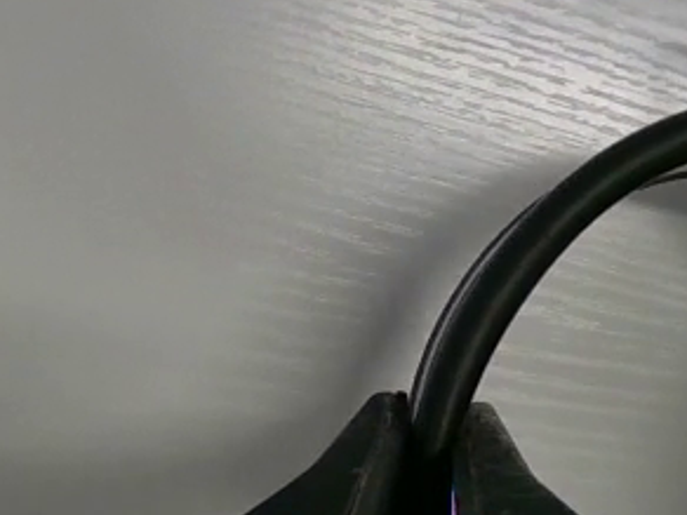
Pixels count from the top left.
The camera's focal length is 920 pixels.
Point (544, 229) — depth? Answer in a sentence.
Point (544, 229) has a depth from the camera of 128 millimetres.
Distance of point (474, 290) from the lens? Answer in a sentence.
The camera sees point (474, 290) at a depth of 128 millimetres.
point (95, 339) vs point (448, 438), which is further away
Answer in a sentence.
Between point (95, 339) and point (448, 438), the one lying at greater depth is point (95, 339).
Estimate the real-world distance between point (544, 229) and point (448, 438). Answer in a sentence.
Point (544, 229) and point (448, 438) sit about 32 millimetres from each other.
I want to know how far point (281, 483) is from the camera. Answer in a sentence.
Judging by eye, point (281, 483) is 172 millimetres from the camera.
